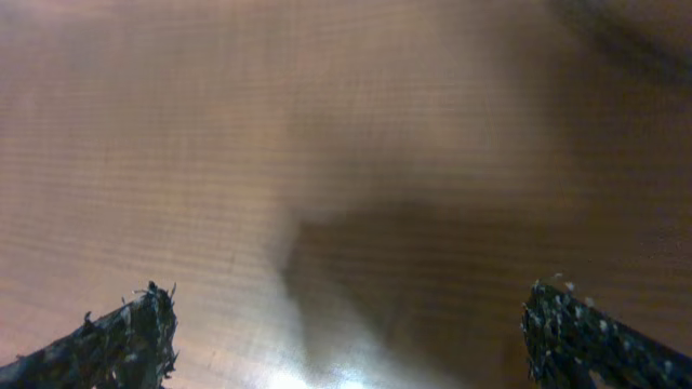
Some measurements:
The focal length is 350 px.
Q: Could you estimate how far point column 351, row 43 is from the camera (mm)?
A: I'd estimate 148 millimeters.
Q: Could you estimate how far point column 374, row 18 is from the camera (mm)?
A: I'd estimate 148 millimeters.
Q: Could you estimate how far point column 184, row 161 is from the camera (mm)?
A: I'd estimate 159 millimeters.
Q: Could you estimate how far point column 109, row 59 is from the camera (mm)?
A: I'd estimate 186 millimeters.
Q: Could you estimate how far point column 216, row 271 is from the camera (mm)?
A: I'd estimate 144 millimeters.
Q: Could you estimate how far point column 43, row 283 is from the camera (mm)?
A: I'd estimate 167 millimeters.
